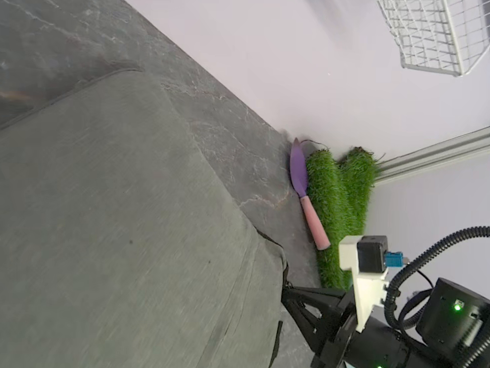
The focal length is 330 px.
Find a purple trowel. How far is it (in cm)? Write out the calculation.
Position in the image: (296, 163)
Edge pixels: (291, 148), (322, 249)
Apparent size = √((322 − 291)² + (249 − 148)²) = 106 px
Actual size ≈ 19.5 cm
Distance = focal length × actual size ÷ apparent size = 330 × 19.5 ÷ 106 = 60.7 cm
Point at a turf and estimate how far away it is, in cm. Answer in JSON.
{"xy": [339, 182], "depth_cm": 70.1}
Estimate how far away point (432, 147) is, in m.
0.752
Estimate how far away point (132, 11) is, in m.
0.412
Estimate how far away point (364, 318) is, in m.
0.336
